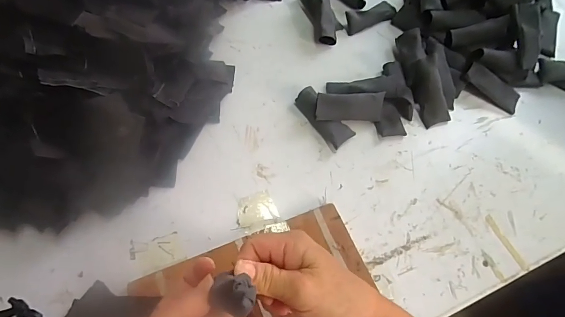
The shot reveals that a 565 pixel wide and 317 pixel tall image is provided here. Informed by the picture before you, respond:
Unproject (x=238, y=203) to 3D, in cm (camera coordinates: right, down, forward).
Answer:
(-6.0, 6.0, 48.3)

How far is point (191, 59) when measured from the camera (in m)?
0.51

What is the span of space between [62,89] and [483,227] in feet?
1.84

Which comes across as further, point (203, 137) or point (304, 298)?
point (203, 137)

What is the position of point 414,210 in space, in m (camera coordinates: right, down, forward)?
(0.182, 0.072, 0.505)

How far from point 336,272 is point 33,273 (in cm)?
38.0

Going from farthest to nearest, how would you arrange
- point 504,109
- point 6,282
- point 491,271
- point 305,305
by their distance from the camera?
point 504,109
point 491,271
point 6,282
point 305,305

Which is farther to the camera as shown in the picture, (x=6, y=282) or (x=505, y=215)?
(x=505, y=215)

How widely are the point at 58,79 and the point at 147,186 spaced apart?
0.16 metres

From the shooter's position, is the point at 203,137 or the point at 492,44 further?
the point at 492,44

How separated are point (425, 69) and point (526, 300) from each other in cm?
57.1

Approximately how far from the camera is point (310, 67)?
23.97 inches

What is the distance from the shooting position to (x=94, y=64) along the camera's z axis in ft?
1.34

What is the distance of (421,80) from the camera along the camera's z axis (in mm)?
560

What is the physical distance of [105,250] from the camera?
1.441ft

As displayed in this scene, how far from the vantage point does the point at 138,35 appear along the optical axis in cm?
42.7

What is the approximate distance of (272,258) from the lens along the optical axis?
10.71 inches

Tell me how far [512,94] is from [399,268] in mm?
362

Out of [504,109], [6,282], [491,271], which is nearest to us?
[6,282]

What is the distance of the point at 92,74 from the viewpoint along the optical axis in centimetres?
40.9

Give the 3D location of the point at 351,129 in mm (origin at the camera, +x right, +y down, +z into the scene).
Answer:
(103, -44, 546)

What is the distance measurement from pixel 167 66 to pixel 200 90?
0.06m

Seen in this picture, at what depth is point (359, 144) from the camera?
0.54 metres
